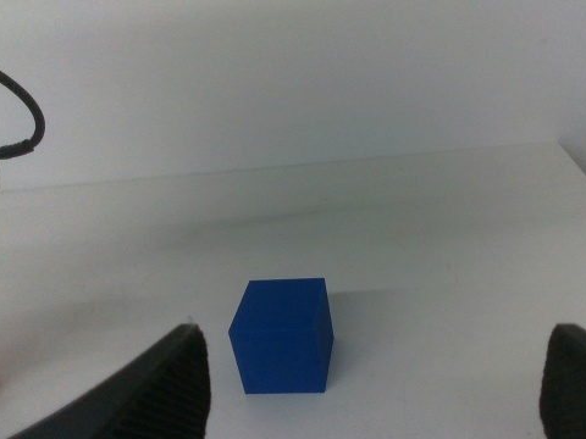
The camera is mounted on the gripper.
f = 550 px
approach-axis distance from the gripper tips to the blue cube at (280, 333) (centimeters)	17
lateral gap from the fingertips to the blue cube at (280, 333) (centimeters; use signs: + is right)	-4
